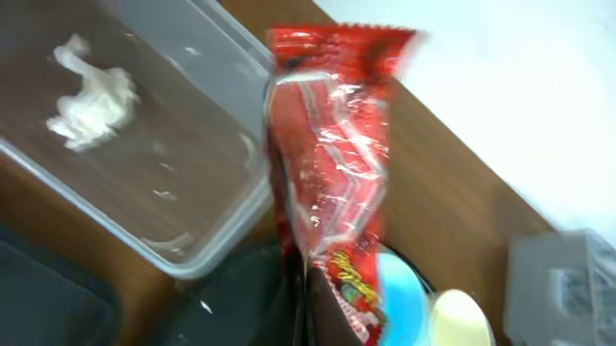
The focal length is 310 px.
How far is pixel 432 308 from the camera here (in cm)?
27.0

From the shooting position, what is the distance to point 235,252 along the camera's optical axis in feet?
0.947

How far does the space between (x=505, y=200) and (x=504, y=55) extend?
0.837ft

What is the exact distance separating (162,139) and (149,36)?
12.3 cm

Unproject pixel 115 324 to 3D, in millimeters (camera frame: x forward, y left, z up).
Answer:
(235, 148, -115)

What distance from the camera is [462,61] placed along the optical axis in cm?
45.4

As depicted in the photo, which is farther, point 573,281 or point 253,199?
point 573,281

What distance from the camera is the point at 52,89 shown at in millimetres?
275

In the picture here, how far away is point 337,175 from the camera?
9.6 centimetres

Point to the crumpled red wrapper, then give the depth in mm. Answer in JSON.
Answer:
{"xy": [332, 163], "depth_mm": 96}

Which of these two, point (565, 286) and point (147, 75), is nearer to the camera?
point (147, 75)

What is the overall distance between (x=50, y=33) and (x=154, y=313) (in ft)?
0.906

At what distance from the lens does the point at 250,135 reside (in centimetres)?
34.9

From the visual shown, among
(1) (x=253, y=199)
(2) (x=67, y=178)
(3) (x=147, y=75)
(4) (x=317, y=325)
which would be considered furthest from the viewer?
(3) (x=147, y=75)

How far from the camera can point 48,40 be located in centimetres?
28.9

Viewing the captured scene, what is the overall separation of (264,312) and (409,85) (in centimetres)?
41.8

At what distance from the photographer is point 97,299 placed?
0.770 feet

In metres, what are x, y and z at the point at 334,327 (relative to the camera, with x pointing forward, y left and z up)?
(0.060, -0.005, -0.030)
